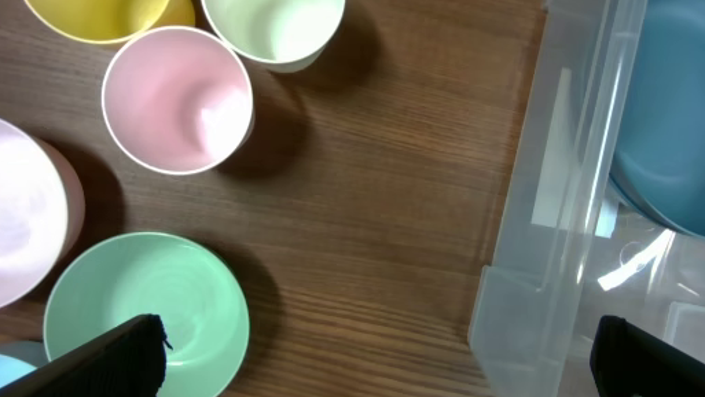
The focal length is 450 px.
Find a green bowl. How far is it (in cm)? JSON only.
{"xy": [147, 272], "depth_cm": 31.1}
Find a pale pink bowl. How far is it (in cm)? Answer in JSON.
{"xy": [177, 89], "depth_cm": 29.9}
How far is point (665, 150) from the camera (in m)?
0.35
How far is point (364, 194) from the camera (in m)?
0.33
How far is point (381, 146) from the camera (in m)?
0.33
